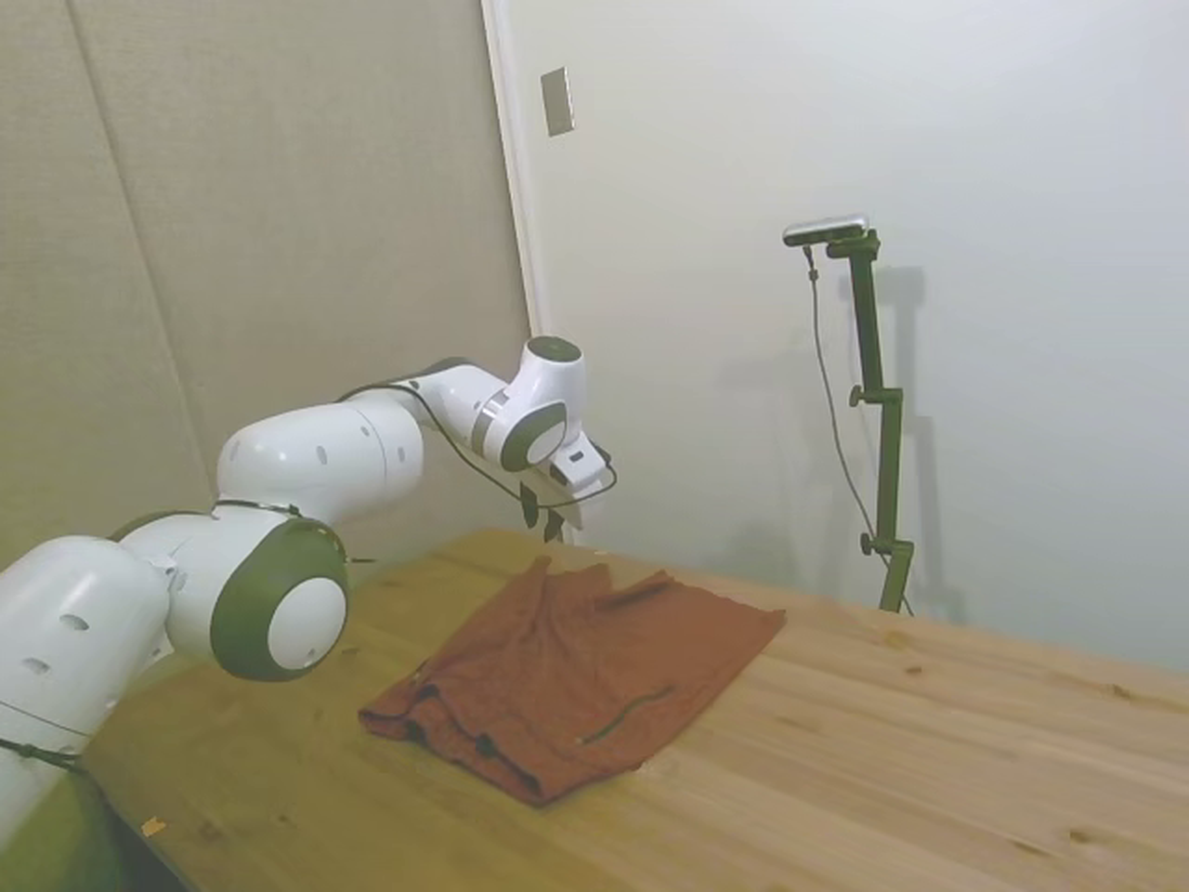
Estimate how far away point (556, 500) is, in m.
1.019
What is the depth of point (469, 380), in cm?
87.9
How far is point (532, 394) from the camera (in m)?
0.859
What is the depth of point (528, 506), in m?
1.105
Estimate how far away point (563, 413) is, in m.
0.886
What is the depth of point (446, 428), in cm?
88.2
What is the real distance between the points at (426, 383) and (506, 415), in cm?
10.3
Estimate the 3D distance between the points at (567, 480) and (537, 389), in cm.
14.3
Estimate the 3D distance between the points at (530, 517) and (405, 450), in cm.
47.3
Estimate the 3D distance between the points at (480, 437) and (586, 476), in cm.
16.7
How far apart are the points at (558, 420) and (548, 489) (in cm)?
17.4
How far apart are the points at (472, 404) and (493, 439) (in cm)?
5.1
